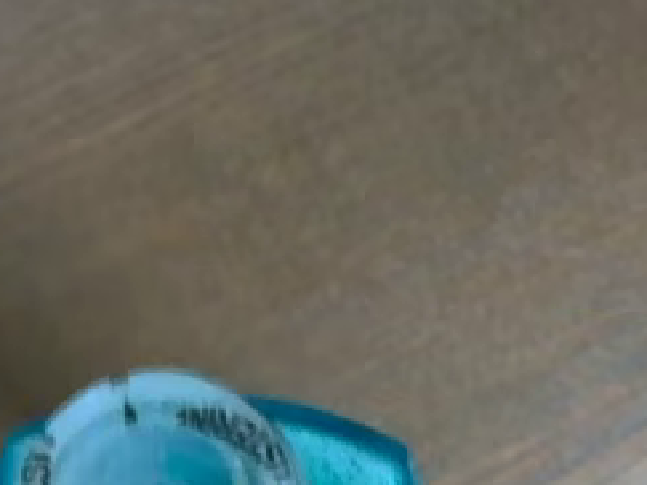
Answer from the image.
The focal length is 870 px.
**Question:** How far into the scene is the spot at column 270, row 171, counting from the camera? Tell me briefly.
**Answer:** Roughly 292 millimeters from the viewpoint.

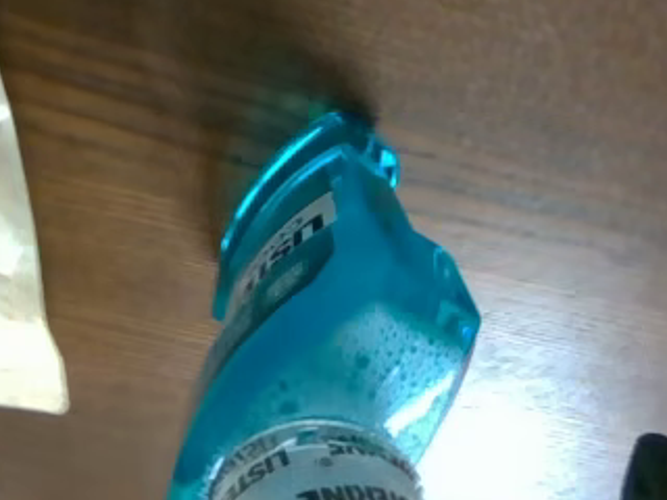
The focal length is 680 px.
**Question:** How far into the scene is the spot at column 17, row 55, counting from the camera? Tell me briefly.
**Answer:** Roughly 212 millimeters from the viewpoint.

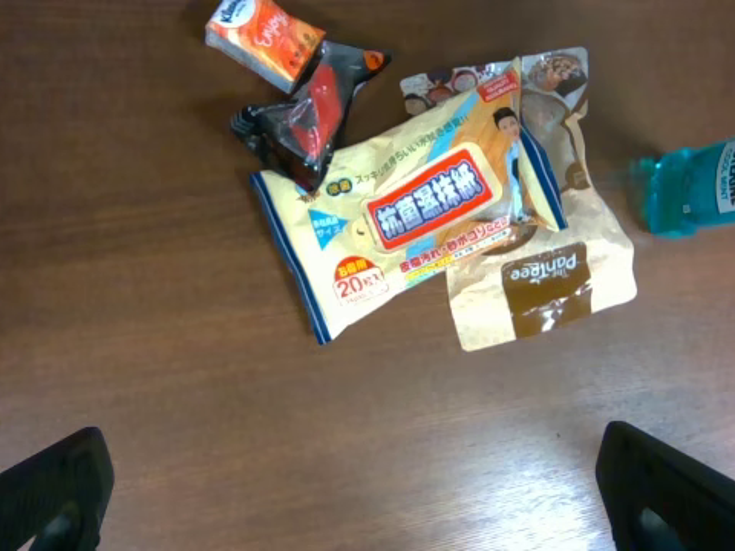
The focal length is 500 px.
**Question:** How far into the scene is the spot at column 323, row 114, counting from the camera? Tell me briefly.
**Answer:** Roughly 365 millimeters from the viewpoint.

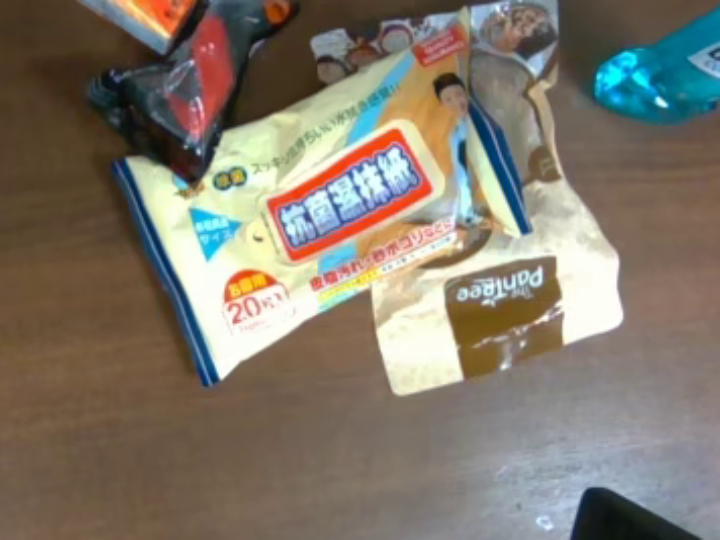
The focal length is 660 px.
**Question:** How far into the scene is the spot at column 423, row 7, counting from the camera? Tell me briefly.
**Answer:** Roughly 449 millimeters from the viewpoint.

